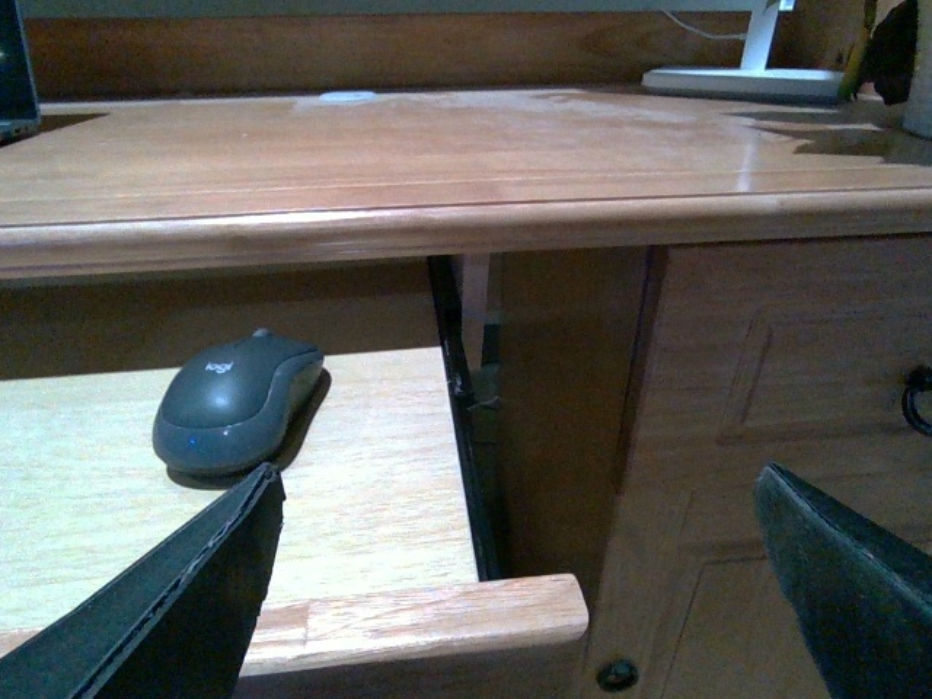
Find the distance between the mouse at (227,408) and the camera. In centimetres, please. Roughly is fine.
Seen from the camera, the mouse at (227,408) lies at a depth of 22 cm.
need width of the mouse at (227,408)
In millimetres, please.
From the image, the width of the mouse at (227,408) is estimated at 53 mm.
